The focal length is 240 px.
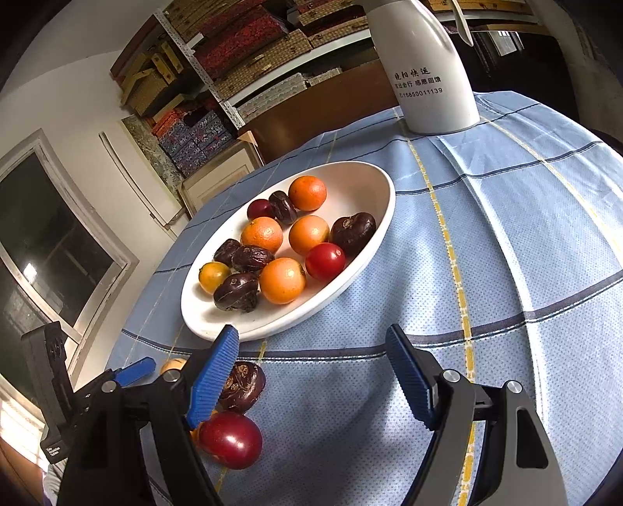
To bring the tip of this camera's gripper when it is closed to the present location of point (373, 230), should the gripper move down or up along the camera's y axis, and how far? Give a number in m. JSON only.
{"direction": "up", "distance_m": 0.064}

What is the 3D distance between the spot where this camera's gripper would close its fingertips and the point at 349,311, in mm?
52

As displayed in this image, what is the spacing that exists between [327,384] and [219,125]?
4.879 feet

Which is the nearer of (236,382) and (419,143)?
(236,382)

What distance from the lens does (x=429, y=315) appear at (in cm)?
13.7

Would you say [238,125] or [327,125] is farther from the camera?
[238,125]

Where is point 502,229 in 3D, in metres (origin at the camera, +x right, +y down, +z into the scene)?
(0.150, -0.029, 0.144)

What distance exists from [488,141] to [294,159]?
42.6 cm

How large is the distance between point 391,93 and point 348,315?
1138 millimetres

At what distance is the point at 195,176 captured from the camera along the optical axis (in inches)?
51.89

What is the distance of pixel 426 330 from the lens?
13.2 centimetres

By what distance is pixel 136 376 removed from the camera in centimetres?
19.7

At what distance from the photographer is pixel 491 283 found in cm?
12.7

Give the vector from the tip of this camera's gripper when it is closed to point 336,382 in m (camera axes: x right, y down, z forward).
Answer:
(0.014, 0.038, 0.010)

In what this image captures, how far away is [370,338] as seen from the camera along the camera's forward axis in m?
0.151

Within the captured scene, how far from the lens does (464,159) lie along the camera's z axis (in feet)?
0.746

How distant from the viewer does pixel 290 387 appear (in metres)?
0.151

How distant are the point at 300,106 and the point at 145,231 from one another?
1.143 m

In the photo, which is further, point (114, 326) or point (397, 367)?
point (114, 326)

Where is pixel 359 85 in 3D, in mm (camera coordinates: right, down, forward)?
(215, -842, 872)

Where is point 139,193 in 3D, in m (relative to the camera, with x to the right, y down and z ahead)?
(-1.081, -0.450, 1.159)

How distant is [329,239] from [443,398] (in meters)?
0.158

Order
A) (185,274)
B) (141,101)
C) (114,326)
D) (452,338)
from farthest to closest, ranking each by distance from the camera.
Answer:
(141,101) > (114,326) > (185,274) > (452,338)

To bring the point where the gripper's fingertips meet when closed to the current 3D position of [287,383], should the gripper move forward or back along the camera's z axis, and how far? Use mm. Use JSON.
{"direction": "forward", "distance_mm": 26}

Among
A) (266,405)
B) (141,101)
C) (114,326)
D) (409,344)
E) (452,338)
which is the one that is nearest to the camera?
(409,344)

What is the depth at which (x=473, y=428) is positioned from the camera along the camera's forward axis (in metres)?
0.079

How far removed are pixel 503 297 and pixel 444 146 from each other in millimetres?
248
